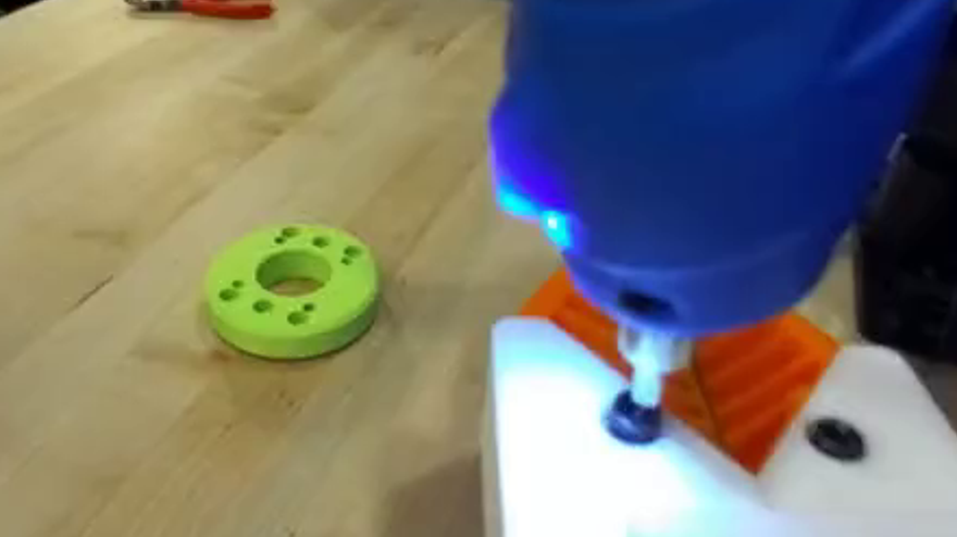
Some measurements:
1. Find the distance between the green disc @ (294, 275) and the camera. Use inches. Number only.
17
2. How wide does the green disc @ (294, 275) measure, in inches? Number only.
3
